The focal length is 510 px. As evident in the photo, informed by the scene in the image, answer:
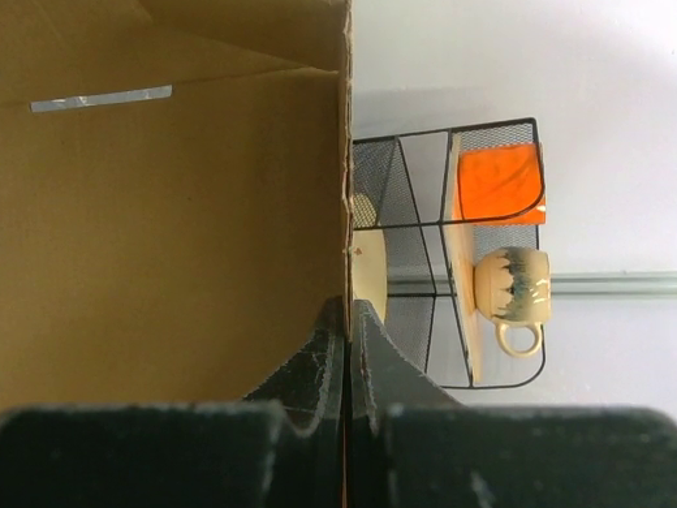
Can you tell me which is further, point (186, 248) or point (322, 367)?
point (186, 248)

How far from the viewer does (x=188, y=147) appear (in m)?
0.18

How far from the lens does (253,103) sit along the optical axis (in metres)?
0.18

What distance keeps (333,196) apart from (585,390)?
2.000 feet

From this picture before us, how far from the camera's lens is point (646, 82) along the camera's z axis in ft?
1.80

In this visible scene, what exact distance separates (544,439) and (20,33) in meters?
0.20

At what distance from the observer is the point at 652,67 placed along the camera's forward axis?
0.54 meters

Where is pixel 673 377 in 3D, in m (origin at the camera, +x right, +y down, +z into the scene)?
(0.426, 0.156, 0.631)

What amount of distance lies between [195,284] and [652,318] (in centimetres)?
71.7

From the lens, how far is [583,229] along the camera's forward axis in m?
0.71

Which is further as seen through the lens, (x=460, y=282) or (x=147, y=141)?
(x=460, y=282)

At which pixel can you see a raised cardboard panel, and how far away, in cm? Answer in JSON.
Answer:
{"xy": [203, 223], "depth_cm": 17.9}

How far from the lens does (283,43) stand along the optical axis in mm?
165

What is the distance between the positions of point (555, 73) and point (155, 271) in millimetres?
542

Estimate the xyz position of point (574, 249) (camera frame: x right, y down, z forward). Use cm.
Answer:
(35.2, -0.7, 74.3)

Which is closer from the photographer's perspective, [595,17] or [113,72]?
[113,72]

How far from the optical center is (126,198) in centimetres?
18.1

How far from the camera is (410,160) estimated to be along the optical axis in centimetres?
61.2
